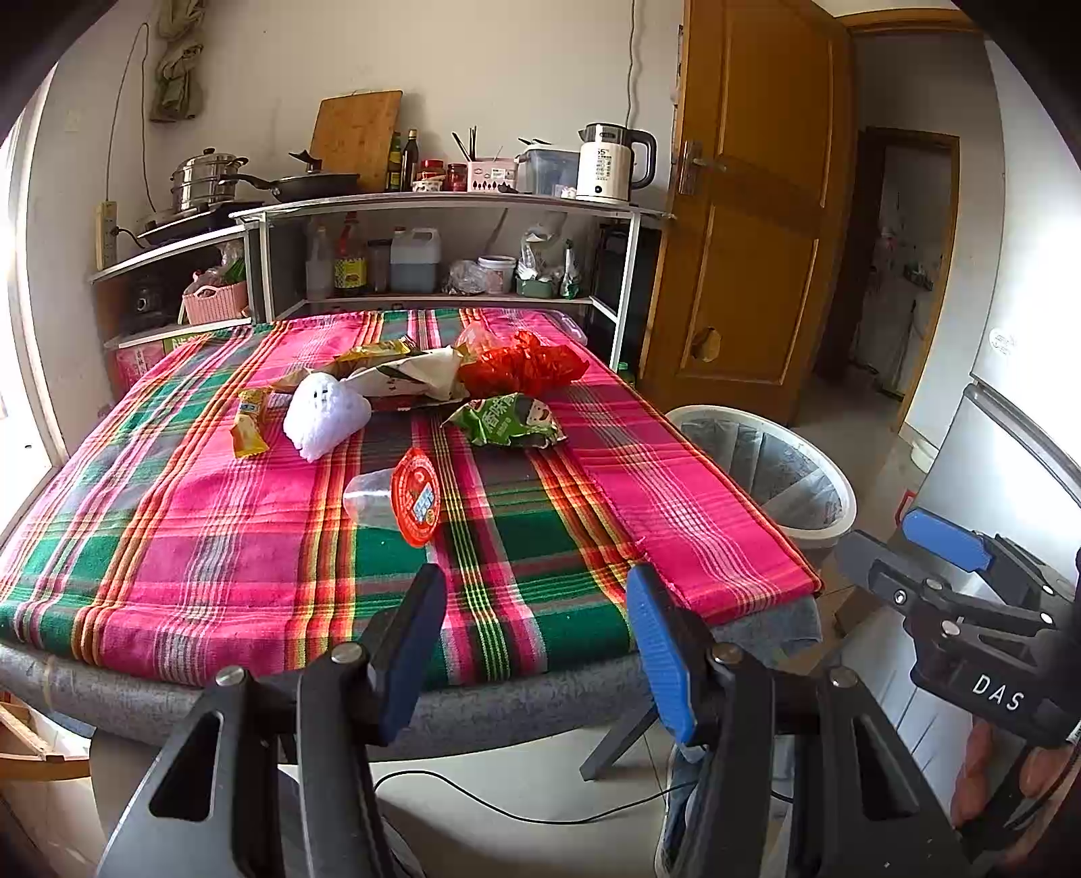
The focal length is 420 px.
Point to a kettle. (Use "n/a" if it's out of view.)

[611, 165]

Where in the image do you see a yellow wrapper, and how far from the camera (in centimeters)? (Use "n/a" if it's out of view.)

[249, 425], 24 cm

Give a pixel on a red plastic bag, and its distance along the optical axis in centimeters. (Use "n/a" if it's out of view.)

[523, 365], 31 cm

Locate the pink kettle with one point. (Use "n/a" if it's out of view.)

n/a

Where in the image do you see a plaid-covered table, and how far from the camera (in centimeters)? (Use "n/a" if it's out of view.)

[202, 540], 18 cm

